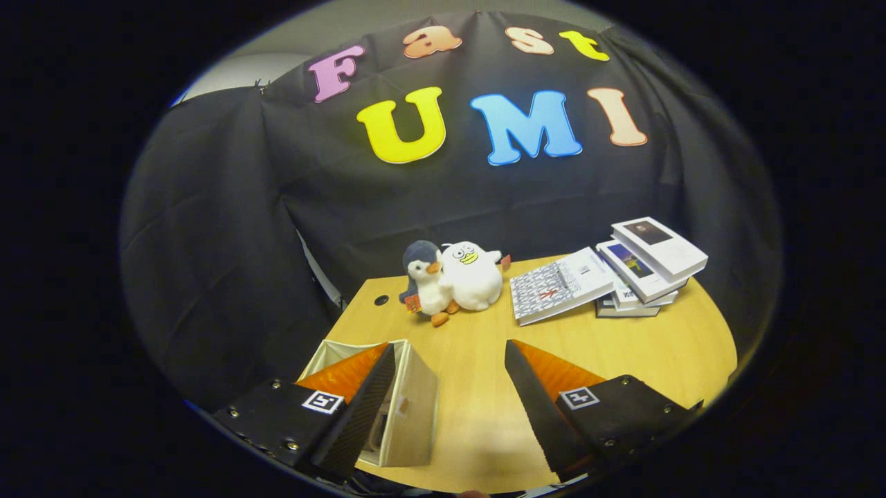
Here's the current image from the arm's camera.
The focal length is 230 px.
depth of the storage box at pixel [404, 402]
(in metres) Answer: 0.263 metres
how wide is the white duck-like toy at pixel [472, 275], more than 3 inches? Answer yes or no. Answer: yes
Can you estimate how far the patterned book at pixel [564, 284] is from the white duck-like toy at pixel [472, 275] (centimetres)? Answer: 22.9 centimetres
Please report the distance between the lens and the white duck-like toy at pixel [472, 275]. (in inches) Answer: 21.8 inches
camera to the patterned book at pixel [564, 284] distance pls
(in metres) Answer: 0.494 metres
